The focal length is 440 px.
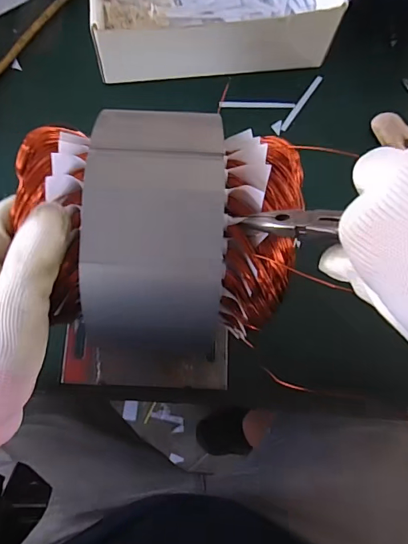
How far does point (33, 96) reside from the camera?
47.2cm

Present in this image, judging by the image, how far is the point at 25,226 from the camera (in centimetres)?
21.2

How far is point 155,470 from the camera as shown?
1.737 ft

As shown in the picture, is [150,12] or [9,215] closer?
[9,215]

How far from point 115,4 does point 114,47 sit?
0.197ft

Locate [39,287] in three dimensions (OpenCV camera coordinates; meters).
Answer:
(-0.085, 0.007, 0.216)

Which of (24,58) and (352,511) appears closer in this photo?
(24,58)

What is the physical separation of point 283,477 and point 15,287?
18.91 inches

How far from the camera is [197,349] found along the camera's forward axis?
36.7cm

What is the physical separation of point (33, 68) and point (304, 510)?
1.977 ft

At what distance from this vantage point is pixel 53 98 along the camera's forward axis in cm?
48.0

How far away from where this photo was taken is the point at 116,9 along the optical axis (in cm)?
45.7

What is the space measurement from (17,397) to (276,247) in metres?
0.159

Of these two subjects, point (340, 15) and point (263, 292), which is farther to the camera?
point (340, 15)

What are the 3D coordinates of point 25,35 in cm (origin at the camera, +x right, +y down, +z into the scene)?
(-20.8, -27.6, 46.8)

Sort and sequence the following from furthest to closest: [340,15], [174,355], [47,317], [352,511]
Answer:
[352,511]
[340,15]
[174,355]
[47,317]

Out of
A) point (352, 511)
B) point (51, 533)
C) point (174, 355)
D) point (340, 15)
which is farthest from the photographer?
point (352, 511)

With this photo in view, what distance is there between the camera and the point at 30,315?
0.217 meters

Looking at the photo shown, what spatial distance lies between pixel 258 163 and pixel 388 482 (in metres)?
0.474

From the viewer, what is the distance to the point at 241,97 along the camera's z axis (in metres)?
0.479

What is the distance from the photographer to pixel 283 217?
0.224 meters

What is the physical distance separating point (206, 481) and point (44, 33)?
565mm

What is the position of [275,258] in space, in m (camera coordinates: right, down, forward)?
(0.037, -0.008, 0.240)
